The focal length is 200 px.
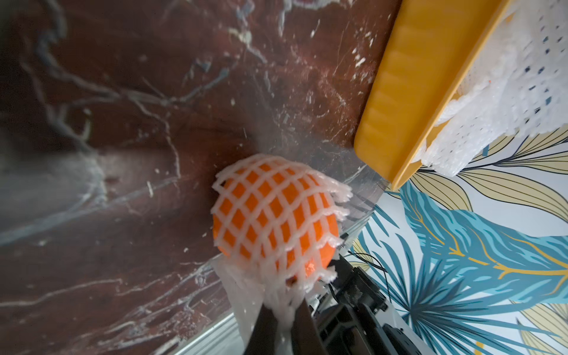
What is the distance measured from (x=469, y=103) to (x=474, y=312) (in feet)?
2.245

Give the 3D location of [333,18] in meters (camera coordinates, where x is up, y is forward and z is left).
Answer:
(0.089, 0.119, -0.030)

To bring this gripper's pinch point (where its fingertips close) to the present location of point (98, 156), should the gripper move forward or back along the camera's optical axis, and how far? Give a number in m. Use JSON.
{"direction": "back", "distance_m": 0.018}

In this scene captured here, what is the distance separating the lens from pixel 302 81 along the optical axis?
0.426 feet

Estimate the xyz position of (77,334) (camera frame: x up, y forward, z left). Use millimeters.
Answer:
(-88, 118, 123)

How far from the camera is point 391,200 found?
26.40 inches

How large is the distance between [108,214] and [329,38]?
15.1cm

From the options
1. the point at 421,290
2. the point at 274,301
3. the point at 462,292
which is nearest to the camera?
the point at 274,301

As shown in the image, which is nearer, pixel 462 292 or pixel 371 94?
pixel 371 94

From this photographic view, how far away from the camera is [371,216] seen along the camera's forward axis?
0.723 m

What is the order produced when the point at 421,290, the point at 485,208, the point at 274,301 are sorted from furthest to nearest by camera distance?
the point at 421,290 > the point at 485,208 > the point at 274,301

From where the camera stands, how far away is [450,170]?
0.725 feet

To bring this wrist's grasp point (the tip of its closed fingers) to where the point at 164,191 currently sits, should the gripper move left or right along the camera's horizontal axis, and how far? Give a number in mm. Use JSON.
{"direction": "left", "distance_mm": 63}

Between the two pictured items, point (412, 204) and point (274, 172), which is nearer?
point (274, 172)

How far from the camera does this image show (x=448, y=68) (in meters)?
0.134

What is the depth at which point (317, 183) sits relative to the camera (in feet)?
0.361

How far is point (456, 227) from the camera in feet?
1.837

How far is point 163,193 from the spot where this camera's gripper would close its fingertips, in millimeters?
77

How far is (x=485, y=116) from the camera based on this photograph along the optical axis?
17.1cm

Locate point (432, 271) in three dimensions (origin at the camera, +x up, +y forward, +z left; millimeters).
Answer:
(-273, 611, -459)

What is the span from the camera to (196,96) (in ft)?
0.297

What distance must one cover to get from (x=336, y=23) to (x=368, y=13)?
0.034 meters

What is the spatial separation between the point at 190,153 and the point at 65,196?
0.161 feet

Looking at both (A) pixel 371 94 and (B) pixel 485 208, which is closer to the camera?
(A) pixel 371 94

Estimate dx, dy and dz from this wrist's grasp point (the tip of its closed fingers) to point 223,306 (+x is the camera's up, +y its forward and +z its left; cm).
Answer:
(-10.0, 15.0, 7.5)

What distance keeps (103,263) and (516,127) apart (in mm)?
315

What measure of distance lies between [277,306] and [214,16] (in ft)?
0.355
